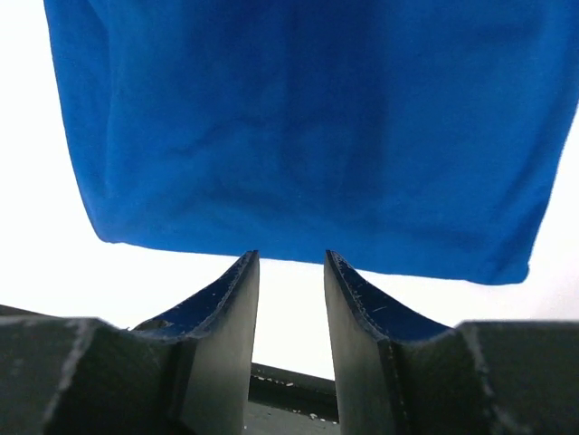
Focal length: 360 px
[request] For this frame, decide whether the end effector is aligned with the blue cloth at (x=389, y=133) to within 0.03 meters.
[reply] nope
